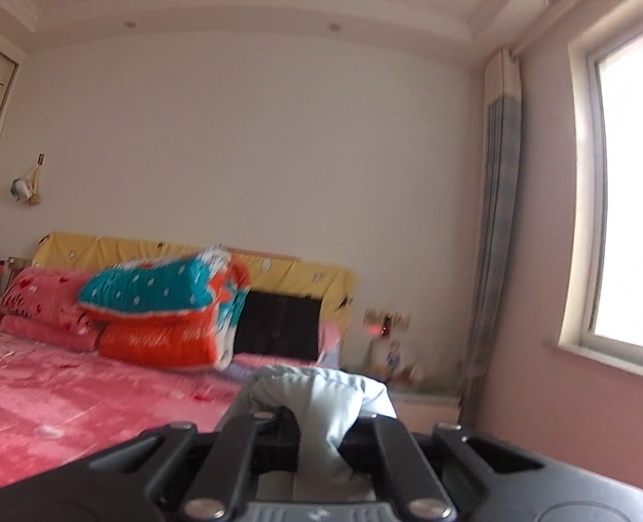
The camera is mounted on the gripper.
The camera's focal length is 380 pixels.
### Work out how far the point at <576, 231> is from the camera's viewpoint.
4.3ft

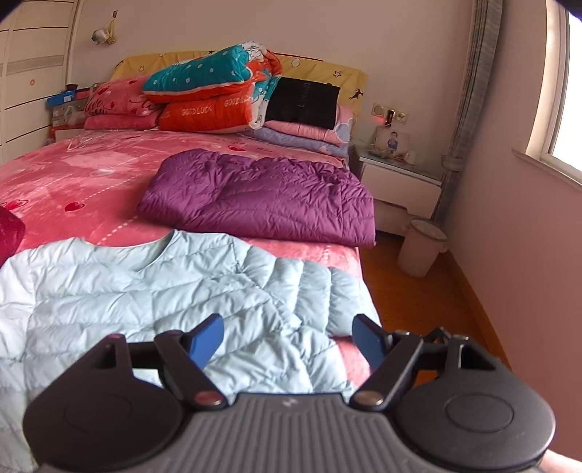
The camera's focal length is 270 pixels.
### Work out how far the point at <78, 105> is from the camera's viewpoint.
4.9ft

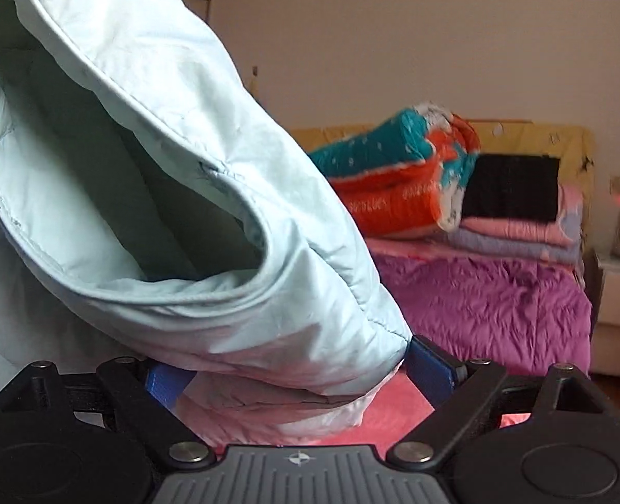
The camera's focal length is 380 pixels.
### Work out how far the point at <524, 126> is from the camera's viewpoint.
4.9ft

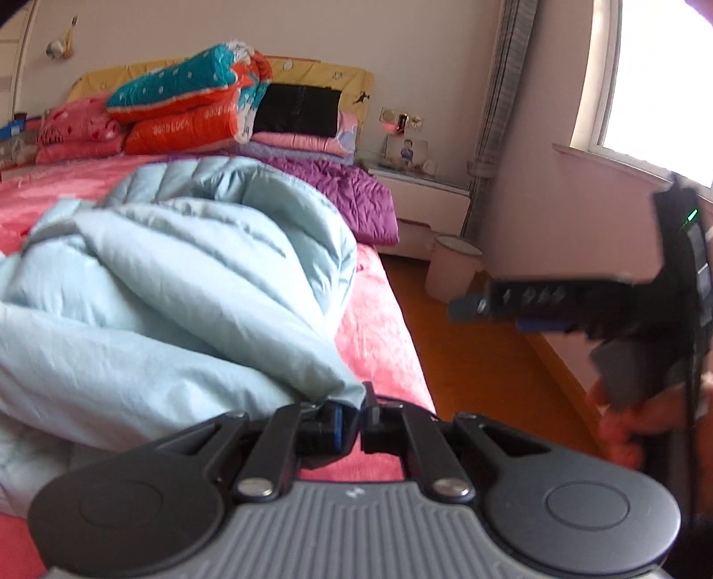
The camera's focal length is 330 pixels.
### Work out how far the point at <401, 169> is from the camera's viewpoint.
5.6ft

